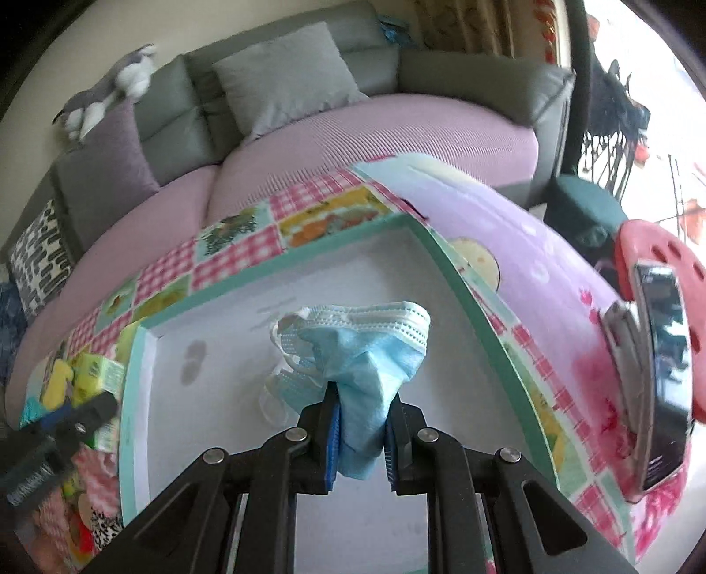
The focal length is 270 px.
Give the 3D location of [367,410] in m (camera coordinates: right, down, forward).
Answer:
(0.004, 0.037, 0.096)

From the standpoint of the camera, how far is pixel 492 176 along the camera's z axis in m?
0.507

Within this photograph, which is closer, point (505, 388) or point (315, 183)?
point (505, 388)

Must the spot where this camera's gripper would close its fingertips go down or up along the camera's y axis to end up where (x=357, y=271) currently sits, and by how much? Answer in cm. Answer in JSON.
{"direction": "up", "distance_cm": 6.9}

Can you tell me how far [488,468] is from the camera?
0.212 ft

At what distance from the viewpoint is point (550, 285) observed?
17.7 cm

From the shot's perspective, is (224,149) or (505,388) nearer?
(505,388)

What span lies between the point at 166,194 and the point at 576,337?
0.910 m

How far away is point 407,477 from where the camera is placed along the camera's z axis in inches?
2.59

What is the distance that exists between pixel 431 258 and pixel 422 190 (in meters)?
0.134

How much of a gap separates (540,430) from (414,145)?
492mm

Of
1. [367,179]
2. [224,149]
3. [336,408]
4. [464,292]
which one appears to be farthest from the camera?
[224,149]

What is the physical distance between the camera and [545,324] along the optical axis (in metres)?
0.160

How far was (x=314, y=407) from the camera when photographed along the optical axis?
96 mm

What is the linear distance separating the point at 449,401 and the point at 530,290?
0.358 ft

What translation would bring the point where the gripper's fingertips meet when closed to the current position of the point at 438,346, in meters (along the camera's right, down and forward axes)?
(0.050, -0.014, 0.037)

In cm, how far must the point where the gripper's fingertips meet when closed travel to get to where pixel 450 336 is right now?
7.2

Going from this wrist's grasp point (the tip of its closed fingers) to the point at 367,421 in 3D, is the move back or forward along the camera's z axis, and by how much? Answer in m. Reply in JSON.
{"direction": "back", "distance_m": 0.034}

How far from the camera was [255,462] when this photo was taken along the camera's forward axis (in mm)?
69

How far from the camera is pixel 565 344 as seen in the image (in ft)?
0.487

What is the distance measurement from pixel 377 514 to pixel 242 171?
2.004 feet

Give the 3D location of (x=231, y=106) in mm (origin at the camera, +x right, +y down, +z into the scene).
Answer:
(-385, -627, 585)

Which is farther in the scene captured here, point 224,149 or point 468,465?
point 224,149

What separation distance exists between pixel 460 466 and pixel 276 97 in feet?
2.796

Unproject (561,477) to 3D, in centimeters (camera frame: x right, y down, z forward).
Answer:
(12.0, 9.7, 10.2)

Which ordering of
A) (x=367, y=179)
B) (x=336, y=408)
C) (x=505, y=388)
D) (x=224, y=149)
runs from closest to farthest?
(x=336, y=408) < (x=505, y=388) < (x=367, y=179) < (x=224, y=149)

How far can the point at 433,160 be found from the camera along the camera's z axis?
0.349 meters
